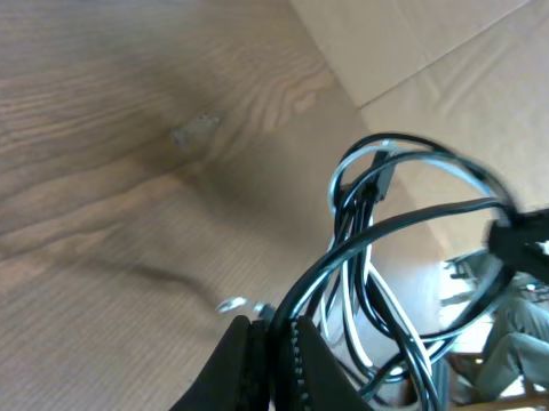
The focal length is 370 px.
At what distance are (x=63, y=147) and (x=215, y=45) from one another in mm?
280

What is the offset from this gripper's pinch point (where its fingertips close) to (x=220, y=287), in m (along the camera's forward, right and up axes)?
(0.229, -0.046, -0.038)

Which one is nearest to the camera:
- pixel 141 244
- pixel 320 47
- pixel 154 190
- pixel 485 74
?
pixel 141 244

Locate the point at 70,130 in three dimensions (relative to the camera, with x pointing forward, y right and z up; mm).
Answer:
(276, -153, 56)

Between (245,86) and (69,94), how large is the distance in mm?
250

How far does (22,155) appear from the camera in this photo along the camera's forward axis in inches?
9.56

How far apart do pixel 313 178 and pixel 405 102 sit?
0.365 m

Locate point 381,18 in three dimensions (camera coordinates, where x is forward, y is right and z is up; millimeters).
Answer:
(721, 208, 364)

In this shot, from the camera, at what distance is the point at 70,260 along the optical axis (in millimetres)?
239

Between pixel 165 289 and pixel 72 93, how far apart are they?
0.171m

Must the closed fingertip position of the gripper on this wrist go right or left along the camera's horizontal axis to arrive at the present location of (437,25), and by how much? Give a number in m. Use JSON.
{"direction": "right", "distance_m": 0.305}

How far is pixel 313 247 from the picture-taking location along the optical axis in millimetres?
460

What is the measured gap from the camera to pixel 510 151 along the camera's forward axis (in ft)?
2.392

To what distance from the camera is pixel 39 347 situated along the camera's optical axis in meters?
0.208

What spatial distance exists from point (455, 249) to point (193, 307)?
0.744 m

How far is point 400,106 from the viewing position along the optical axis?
777 mm

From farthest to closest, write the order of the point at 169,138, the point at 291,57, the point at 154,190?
the point at 291,57 > the point at 169,138 > the point at 154,190

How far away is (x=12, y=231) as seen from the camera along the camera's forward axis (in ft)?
0.724

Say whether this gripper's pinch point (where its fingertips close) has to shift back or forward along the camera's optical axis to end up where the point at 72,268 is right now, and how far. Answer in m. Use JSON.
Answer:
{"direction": "forward", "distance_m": 0.143}

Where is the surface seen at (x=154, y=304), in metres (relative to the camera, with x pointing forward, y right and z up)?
(0.271, -0.088, -0.073)

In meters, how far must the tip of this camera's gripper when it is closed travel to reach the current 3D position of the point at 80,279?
0.191

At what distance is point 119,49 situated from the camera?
347 millimetres

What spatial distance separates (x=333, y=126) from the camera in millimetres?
669

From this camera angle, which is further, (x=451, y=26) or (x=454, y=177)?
(x=454, y=177)

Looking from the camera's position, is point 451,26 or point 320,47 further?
point 320,47

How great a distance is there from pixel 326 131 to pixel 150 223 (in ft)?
1.348

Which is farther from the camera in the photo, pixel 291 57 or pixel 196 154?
pixel 291 57
